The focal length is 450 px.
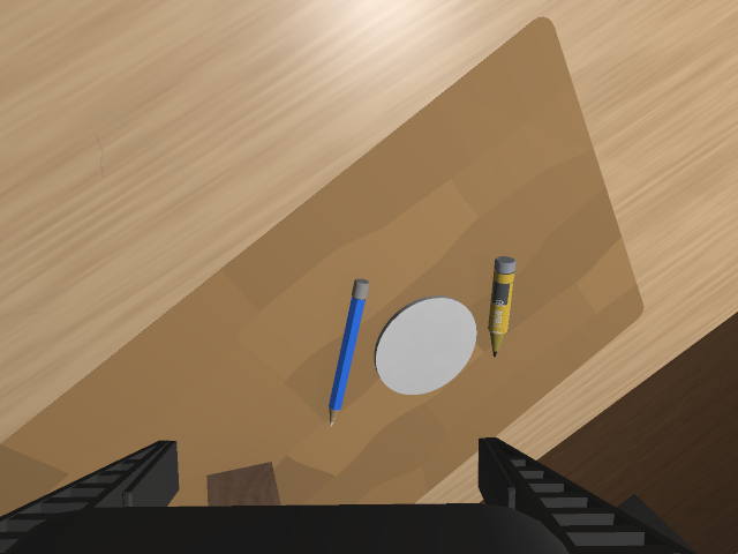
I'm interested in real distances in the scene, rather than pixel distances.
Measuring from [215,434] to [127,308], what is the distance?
11.4 cm

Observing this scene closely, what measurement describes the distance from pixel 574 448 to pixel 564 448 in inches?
2.79

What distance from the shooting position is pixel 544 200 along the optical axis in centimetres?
34.1

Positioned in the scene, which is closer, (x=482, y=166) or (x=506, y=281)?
(x=482, y=166)

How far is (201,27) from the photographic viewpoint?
22.3 centimetres

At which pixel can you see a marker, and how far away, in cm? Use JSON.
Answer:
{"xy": [501, 299], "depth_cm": 34.7}

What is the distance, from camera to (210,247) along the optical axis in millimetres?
268

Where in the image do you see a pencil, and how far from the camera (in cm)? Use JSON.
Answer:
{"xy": [347, 346], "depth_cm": 31.9}

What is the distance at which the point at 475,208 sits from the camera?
322 millimetres

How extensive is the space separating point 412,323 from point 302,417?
0.110 meters

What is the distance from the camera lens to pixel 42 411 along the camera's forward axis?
0.271 meters

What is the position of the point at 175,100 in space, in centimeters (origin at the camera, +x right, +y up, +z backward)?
(-10.0, 9.1, -23.2)

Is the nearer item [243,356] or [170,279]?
[170,279]

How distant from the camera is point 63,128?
0.220 meters

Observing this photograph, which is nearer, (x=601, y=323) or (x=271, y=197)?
(x=271, y=197)

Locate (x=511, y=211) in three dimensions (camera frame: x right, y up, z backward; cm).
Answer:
(10.6, 4.9, -33.4)

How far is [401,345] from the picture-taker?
34.3 cm

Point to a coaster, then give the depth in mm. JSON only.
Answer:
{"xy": [424, 345], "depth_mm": 351}

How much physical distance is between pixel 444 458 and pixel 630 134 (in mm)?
317

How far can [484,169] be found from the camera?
31.2cm
